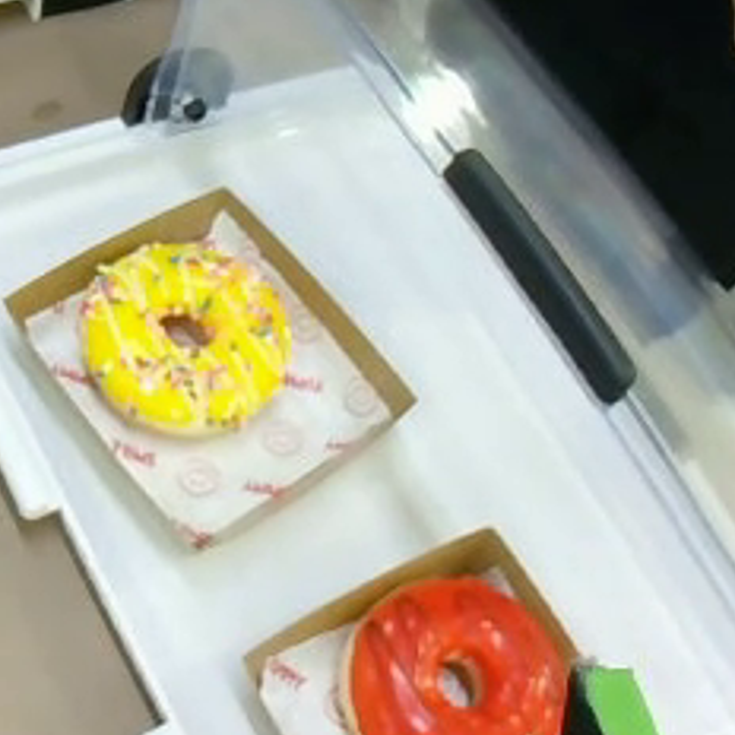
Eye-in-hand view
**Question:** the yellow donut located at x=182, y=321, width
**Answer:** 94 mm

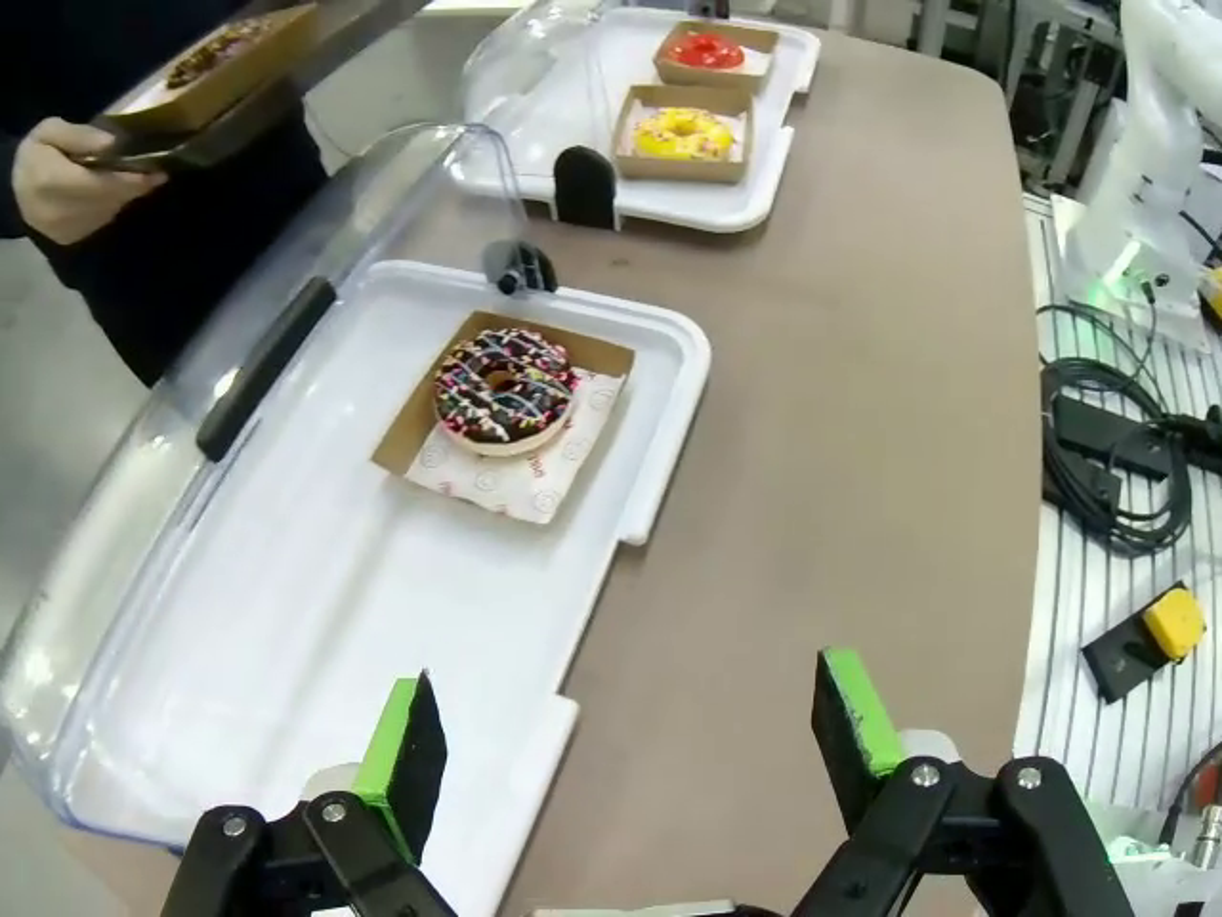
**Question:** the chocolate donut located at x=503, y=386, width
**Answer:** 92 mm

